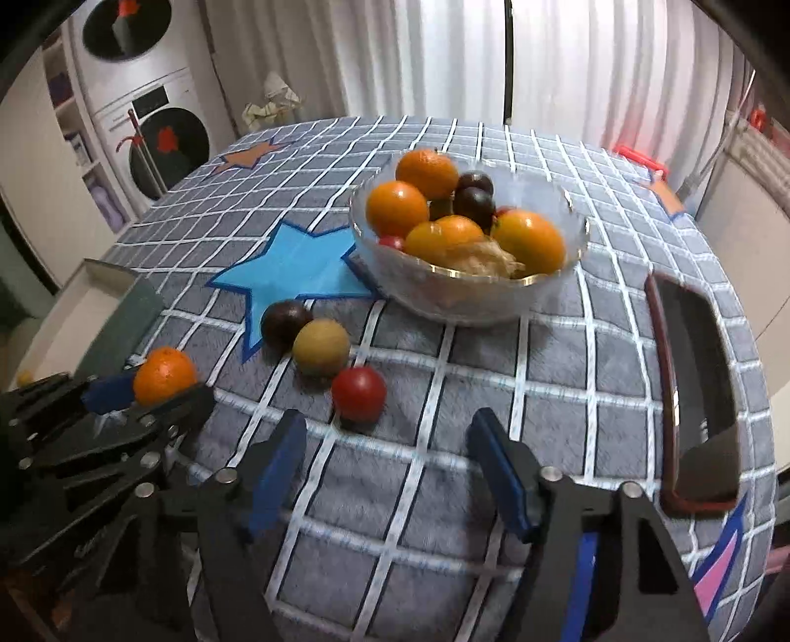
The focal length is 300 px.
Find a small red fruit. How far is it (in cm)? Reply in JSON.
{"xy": [358, 388], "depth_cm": 11.9}
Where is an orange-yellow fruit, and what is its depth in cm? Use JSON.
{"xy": [396, 206], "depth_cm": 14.3}
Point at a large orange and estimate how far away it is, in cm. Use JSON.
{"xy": [429, 170], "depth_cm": 15.2}
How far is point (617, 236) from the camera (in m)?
0.192
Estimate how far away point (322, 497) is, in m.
0.110
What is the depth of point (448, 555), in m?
0.092
